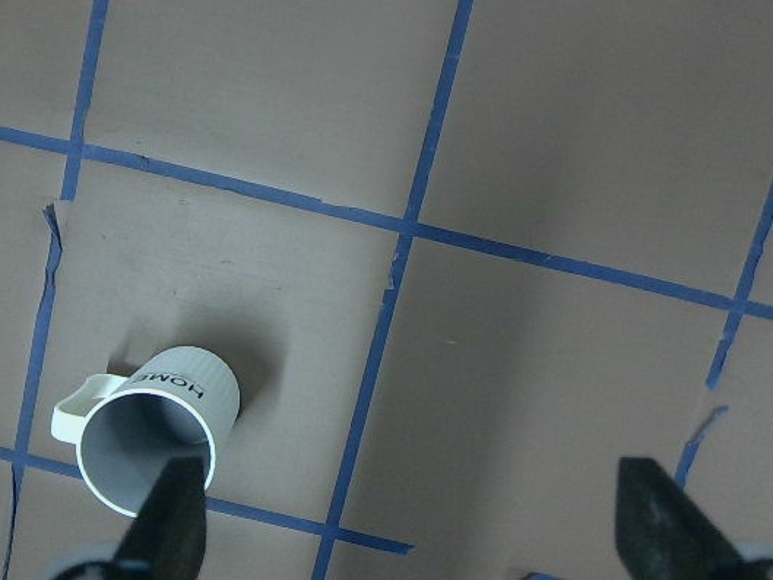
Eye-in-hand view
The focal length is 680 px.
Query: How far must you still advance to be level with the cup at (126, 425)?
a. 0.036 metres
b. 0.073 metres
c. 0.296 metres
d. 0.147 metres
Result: c. 0.296 metres
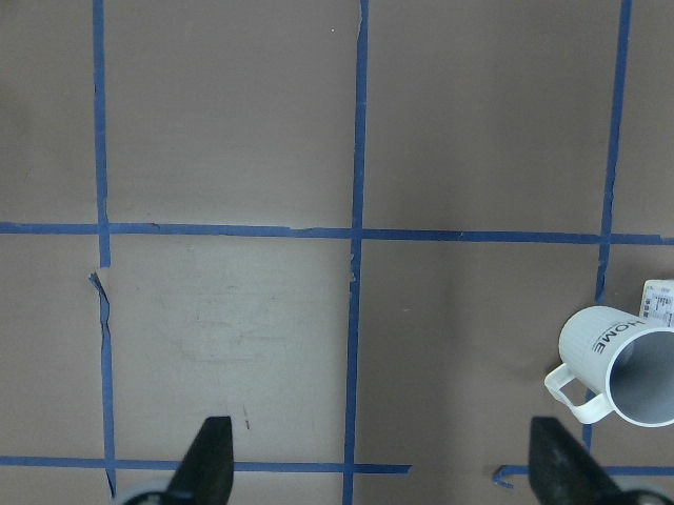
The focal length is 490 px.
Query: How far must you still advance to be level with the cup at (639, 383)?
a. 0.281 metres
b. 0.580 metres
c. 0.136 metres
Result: a. 0.281 metres
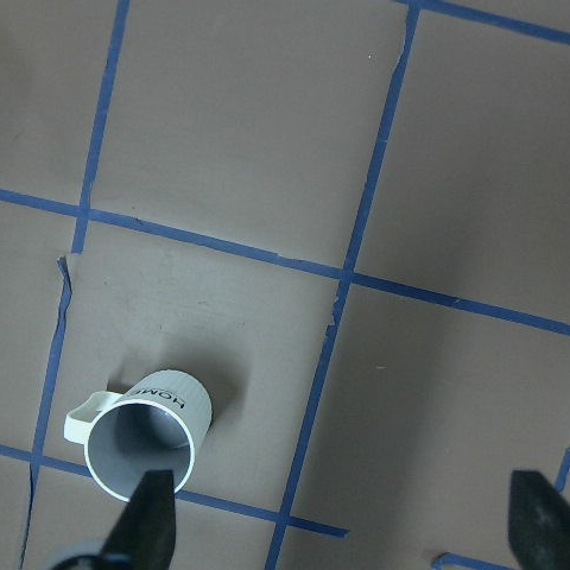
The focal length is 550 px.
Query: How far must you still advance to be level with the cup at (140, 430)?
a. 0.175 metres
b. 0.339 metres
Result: b. 0.339 metres
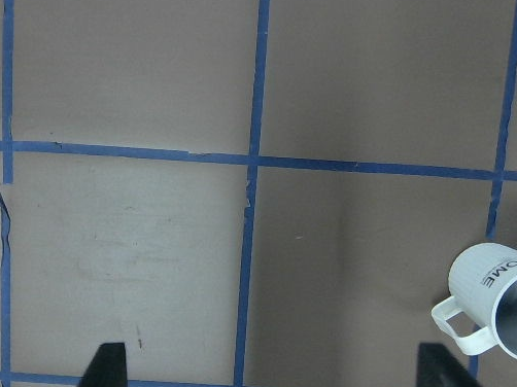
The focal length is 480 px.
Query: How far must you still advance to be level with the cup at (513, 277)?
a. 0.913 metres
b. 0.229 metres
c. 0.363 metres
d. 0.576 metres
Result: b. 0.229 metres
